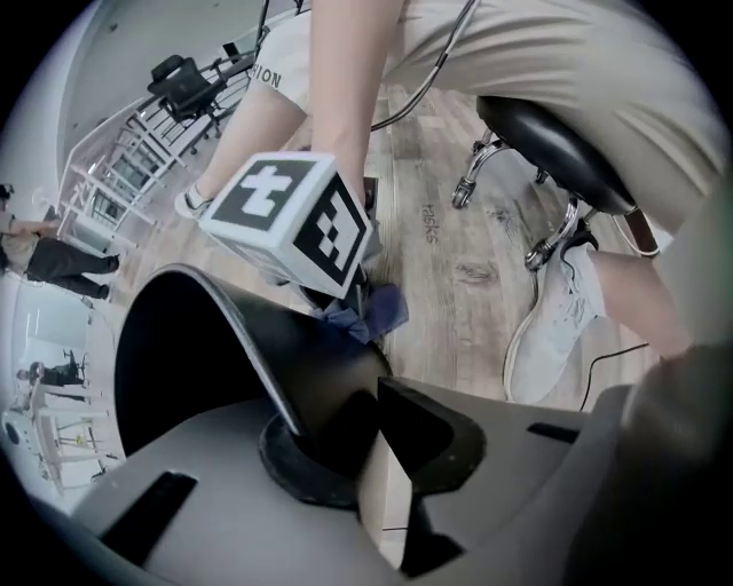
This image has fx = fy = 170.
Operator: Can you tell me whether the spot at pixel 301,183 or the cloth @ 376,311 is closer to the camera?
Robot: spot at pixel 301,183
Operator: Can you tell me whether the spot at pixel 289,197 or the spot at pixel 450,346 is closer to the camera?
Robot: spot at pixel 289,197
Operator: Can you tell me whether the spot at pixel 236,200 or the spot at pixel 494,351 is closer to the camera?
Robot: spot at pixel 236,200
